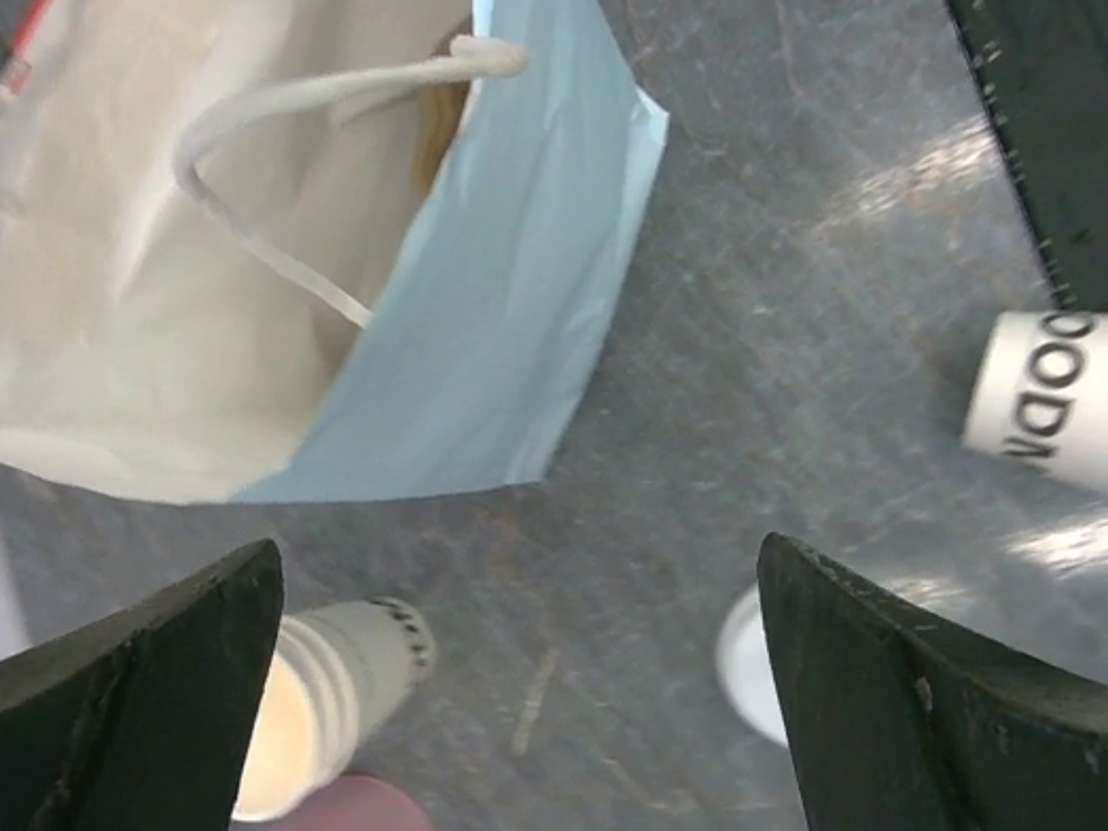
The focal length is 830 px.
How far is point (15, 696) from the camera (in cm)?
8.0
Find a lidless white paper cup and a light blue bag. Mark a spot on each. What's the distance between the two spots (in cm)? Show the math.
Lidless white paper cup: at (1081, 399), depth: about 31.7 cm
Light blue bag: at (456, 393), depth: about 28.1 cm
Offset in the image plane: about 23.8 cm
Depth offset = 31.7 - 28.1 = 3.6 cm
Distance = sqrt(offset in the image plane^2 + depth offset^2) = sqrt(23.8^2 + 3.6^2) = 24.1 cm
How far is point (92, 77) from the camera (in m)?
0.26
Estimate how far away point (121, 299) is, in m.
0.31
